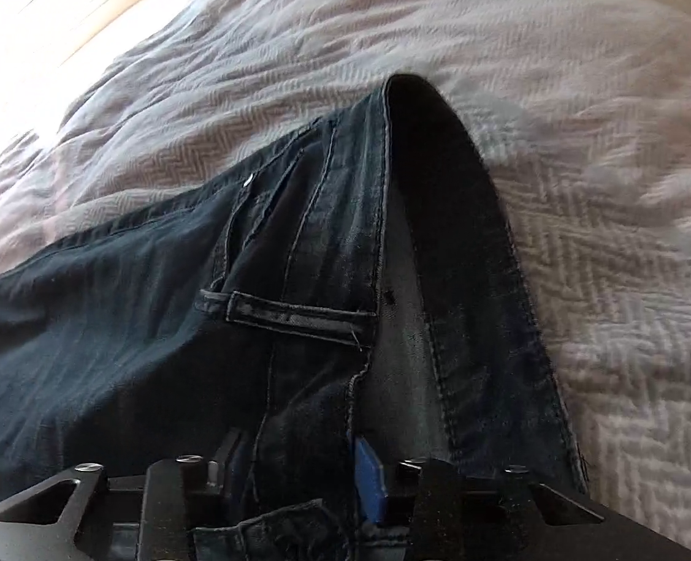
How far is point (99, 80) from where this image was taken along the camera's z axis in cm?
67.4

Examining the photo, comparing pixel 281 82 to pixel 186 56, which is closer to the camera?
pixel 281 82

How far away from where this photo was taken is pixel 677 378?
10.8 cm

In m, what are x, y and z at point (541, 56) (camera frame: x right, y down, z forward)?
(0.110, -0.126, 0.216)

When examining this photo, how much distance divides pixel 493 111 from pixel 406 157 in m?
0.051

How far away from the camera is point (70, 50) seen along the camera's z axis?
184.6 cm

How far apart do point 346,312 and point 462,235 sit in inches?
2.19

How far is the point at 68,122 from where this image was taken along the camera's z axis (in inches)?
25.13

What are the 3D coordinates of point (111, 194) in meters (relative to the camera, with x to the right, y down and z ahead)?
(-0.205, -0.081, 0.363)

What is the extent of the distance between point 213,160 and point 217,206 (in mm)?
72

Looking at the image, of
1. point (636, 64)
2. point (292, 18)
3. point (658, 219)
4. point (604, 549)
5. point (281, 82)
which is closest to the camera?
point (604, 549)

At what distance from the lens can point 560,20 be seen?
0.230 m

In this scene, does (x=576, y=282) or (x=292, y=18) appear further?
(x=292, y=18)

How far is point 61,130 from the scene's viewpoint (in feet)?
2.125

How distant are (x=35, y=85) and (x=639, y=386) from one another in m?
2.639

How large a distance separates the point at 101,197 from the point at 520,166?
0.349 m

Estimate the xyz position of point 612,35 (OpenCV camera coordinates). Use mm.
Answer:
(163, -151, 212)

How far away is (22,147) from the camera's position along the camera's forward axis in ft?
2.522

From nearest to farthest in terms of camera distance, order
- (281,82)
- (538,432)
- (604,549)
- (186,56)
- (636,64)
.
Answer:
1. (604,549)
2. (538,432)
3. (636,64)
4. (281,82)
5. (186,56)

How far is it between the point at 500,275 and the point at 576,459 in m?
0.072

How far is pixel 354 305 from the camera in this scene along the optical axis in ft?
0.563

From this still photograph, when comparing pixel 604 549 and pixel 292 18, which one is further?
pixel 292 18

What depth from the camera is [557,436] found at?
11.7 centimetres
